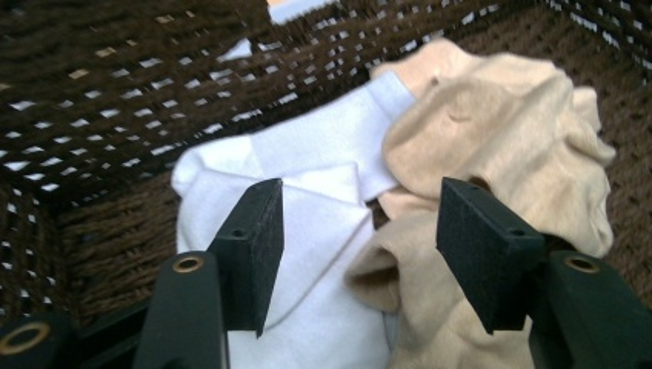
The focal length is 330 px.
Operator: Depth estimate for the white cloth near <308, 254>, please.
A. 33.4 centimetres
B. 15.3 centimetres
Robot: B. 15.3 centimetres
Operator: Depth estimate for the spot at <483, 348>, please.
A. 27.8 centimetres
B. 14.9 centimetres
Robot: B. 14.9 centimetres
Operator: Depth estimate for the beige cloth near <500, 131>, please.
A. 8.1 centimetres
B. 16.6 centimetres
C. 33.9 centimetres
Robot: B. 16.6 centimetres
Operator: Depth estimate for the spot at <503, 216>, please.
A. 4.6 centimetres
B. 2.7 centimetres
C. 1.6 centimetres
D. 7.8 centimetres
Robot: D. 7.8 centimetres
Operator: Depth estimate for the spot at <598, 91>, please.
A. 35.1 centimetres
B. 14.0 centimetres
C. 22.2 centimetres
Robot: C. 22.2 centimetres
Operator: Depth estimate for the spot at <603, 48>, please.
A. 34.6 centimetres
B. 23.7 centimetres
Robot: B. 23.7 centimetres
